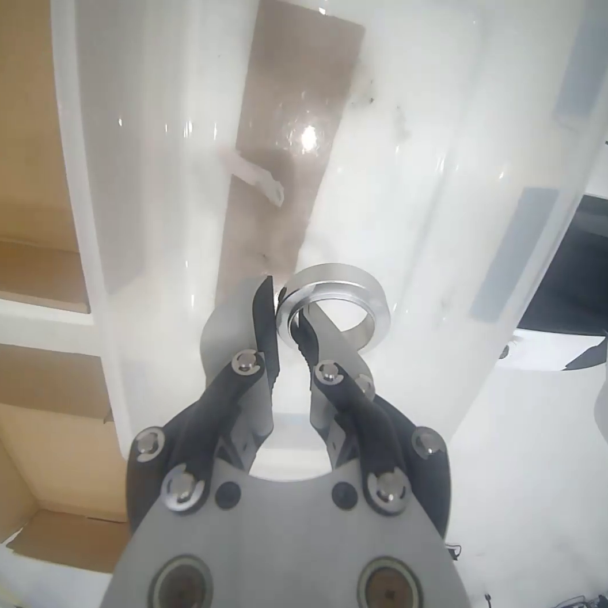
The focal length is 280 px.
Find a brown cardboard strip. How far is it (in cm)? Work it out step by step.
Pixel: (78, 541)
Edge pixels: (64, 564), (73, 515)
Size in pixels = √((73 - 64)² + (564 - 515)²) = 50 px
Actual size ≈ 6.2 cm
Depth = focal length · actual size / size in pixels = 280 · 6.2 / 50 = 34.7 cm
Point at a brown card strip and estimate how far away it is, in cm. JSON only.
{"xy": [303, 51], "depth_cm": 15.7}
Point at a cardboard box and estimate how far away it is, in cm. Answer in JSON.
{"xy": [26, 448], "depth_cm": 31.6}
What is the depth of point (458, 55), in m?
0.155
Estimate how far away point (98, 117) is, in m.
0.166
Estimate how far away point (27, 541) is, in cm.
33.7
